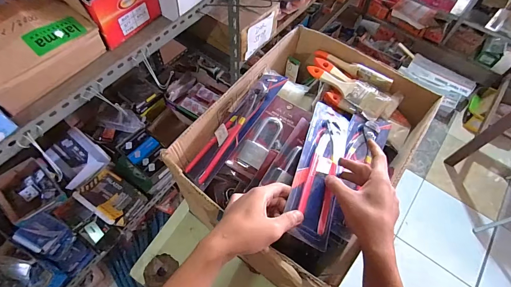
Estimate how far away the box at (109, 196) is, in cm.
93.6
